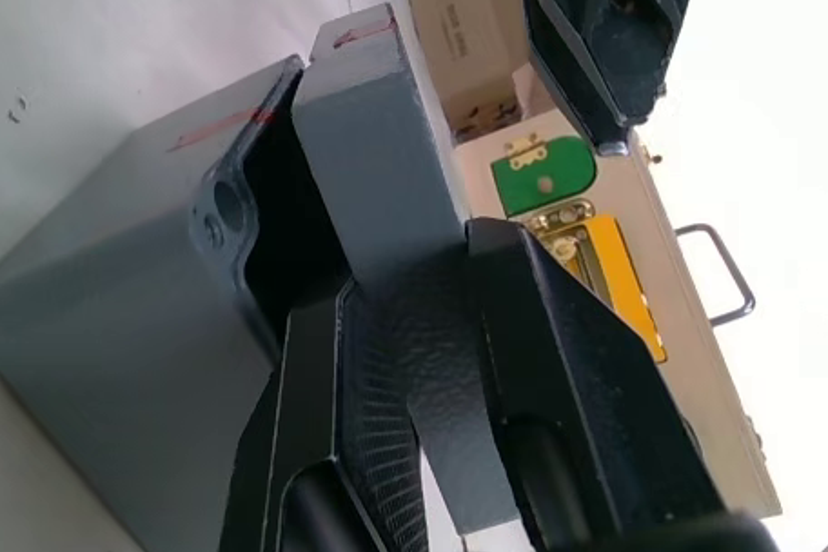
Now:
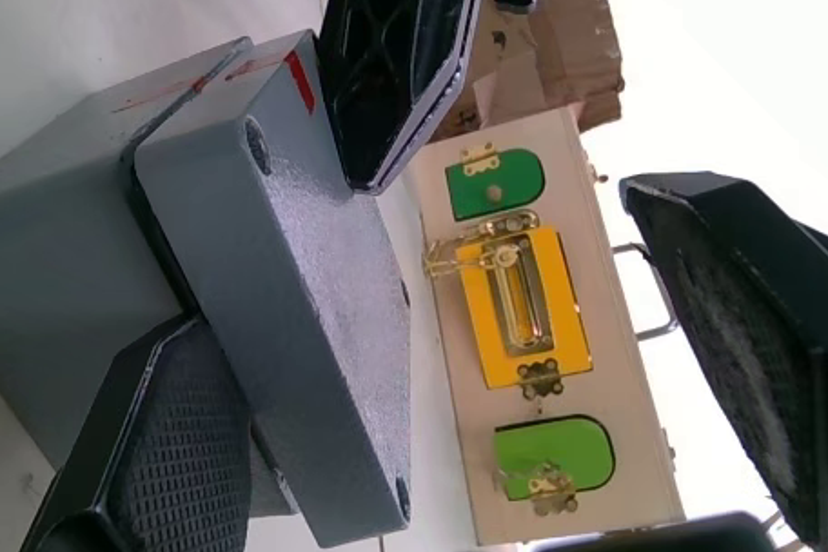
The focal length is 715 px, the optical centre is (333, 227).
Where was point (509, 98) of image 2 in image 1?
hidden
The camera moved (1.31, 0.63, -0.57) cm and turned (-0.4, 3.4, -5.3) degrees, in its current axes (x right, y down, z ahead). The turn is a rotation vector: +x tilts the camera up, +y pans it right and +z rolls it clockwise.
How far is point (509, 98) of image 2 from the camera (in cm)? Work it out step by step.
Match in image 1: hidden, so can't triangulate
Estimated depth ≈ 64.2 cm
